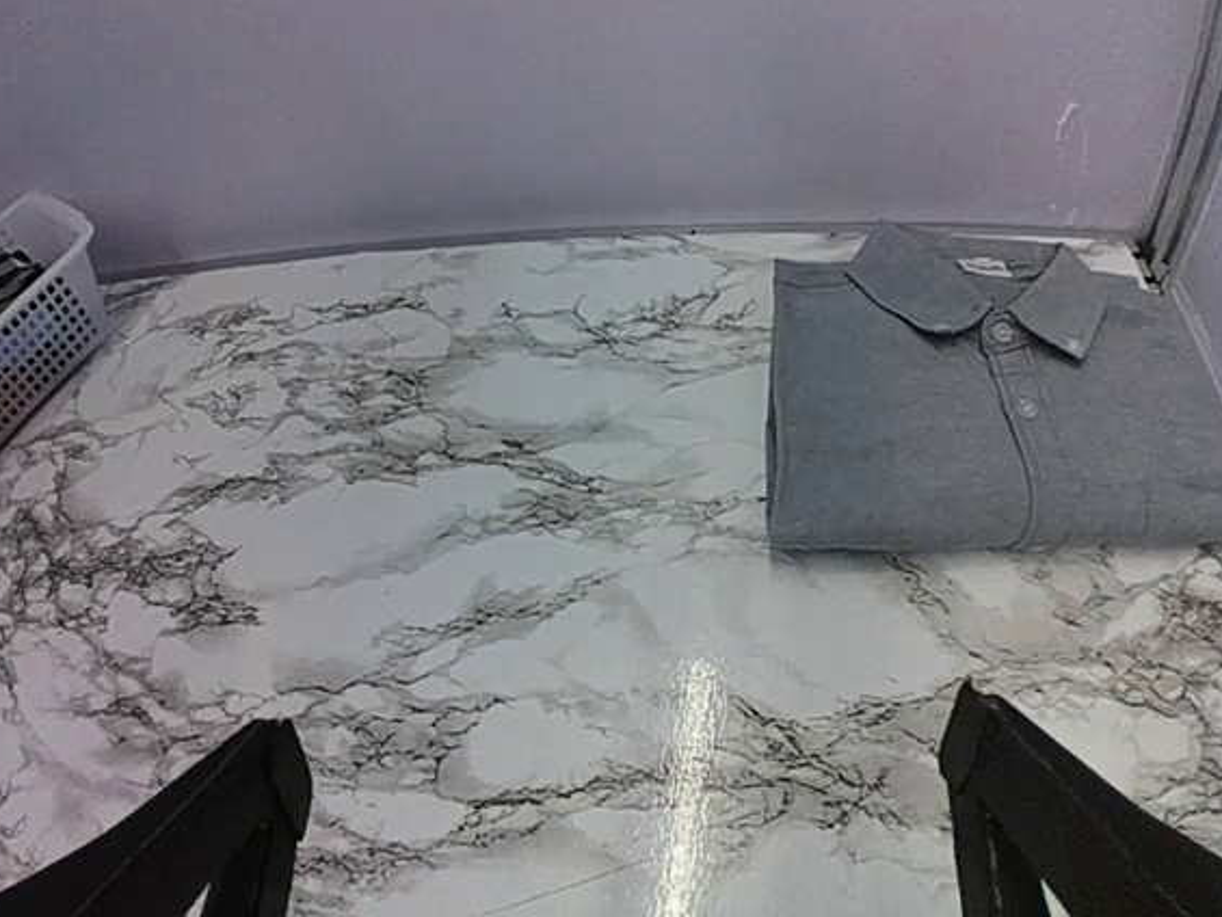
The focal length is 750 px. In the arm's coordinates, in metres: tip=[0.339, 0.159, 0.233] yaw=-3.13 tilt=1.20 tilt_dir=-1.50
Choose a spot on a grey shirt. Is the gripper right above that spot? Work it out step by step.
Grey shirt: pixel (976, 392)
Going straight down, the gripper lands at: (695, 885)
Error right in the picture ≈ 0.167 m
Error up in the picture ≈ 0.215 m
Picture right, in the arm's axes = (cos(yaw), sin(yaw)) = (cos(-3.13), sin(-3.13)) = (-1.000, -0.012)
Picture up, in the arm's axes = (-sin(yaw), cos(yaw)) = (0.012, -1.000)
Move = error right × picture right + error up × picture up = 0.167 × (-1.000, -0.012) + 0.215 × (0.012, -1.000) = (-0.164, -0.217) m
Target = tip + move = (0.339, 0.159) + (-0.164, -0.217) = (0.175, -0.058) m
Distance to move = √((-0.164)² + (-0.217)²) = 0.272 m
Lined up (within 0.02 m)? 0.272 ≥ 0.02, so no
